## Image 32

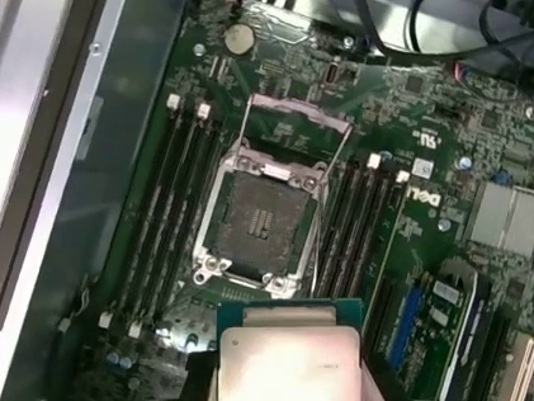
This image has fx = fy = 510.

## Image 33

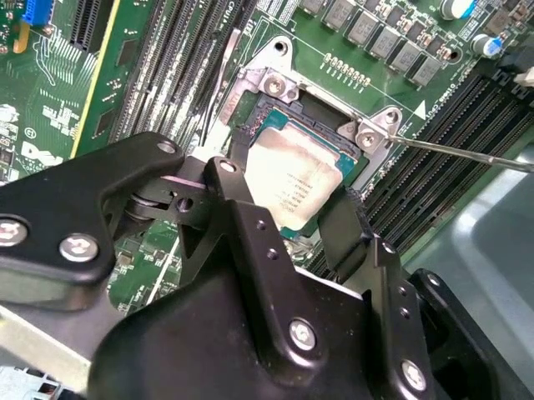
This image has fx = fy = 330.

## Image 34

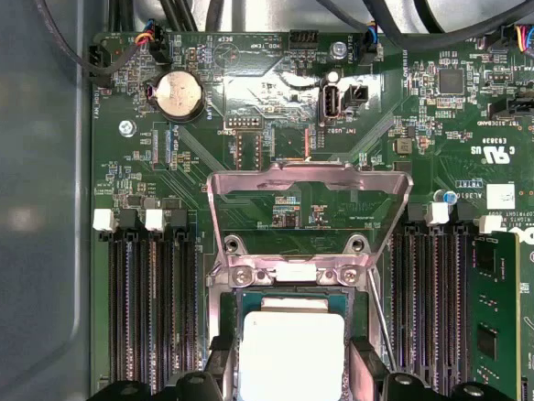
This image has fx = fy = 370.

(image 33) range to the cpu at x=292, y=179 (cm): 15
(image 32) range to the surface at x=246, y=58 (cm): 34
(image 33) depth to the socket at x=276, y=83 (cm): 13
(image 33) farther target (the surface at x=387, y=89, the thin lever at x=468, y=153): surface at x=387, y=89
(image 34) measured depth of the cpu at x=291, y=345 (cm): 15
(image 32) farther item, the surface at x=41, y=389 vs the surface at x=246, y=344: surface at x=41, y=389
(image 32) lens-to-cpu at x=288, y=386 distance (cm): 15
